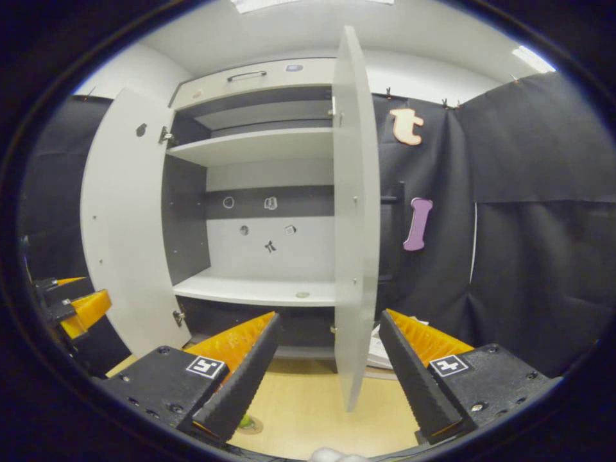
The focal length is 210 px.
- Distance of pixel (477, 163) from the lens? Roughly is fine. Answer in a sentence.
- The estimated depth of pixel (477, 163) from the camera is 71 cm.
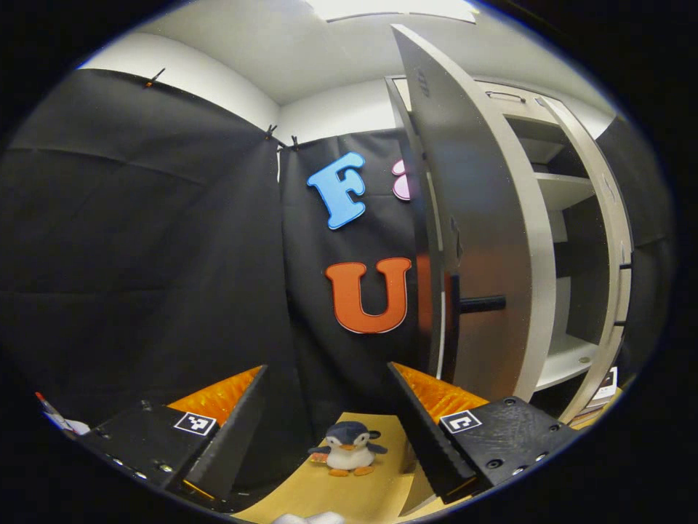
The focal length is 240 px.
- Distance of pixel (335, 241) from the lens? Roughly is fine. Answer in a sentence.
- The estimated depth of pixel (335, 241) from the camera is 98 cm.
